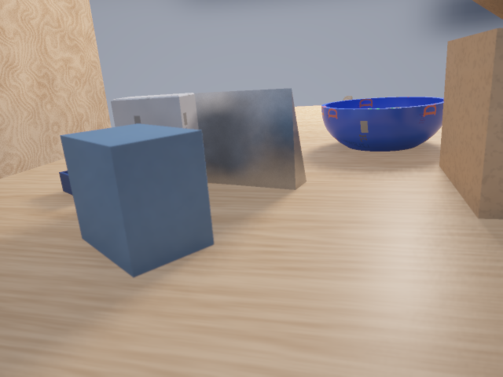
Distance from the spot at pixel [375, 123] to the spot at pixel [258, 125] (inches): 4.6 inches
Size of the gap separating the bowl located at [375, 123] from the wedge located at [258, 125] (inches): 3.5 inches
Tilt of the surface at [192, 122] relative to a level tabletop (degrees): 90 degrees
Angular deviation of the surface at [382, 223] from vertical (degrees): 90 degrees
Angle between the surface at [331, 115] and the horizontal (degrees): 86 degrees
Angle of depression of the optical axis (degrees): 17 degrees
